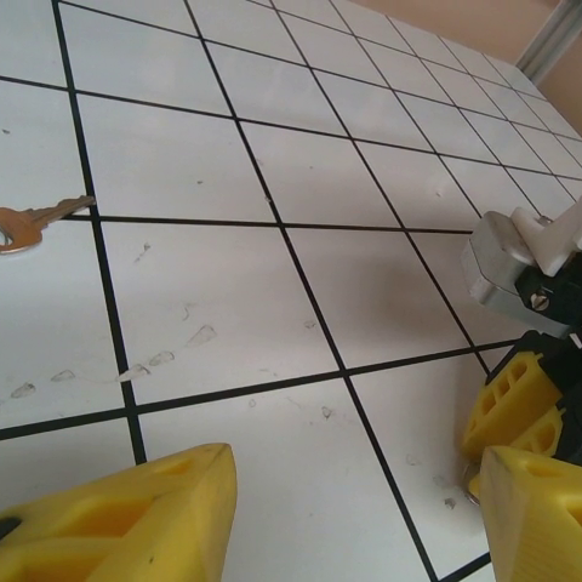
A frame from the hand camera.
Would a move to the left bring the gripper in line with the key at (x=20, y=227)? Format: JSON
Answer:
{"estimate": true}
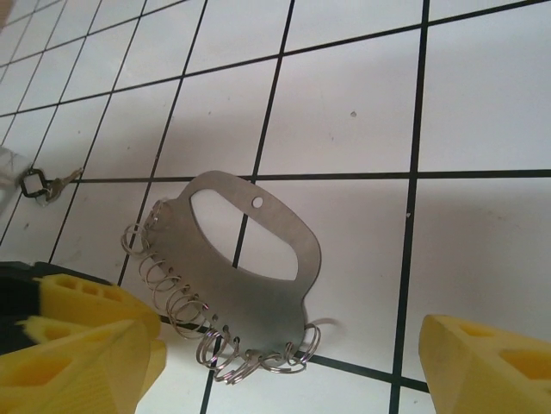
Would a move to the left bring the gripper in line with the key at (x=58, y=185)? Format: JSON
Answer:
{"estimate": true}
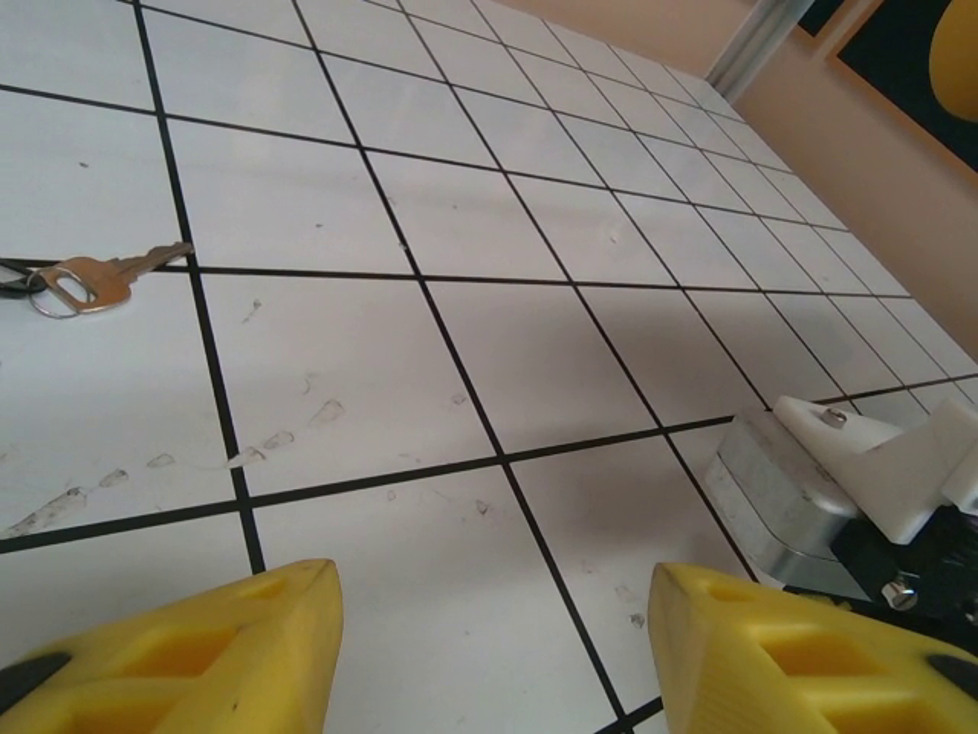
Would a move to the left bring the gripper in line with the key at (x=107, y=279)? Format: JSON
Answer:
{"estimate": true}
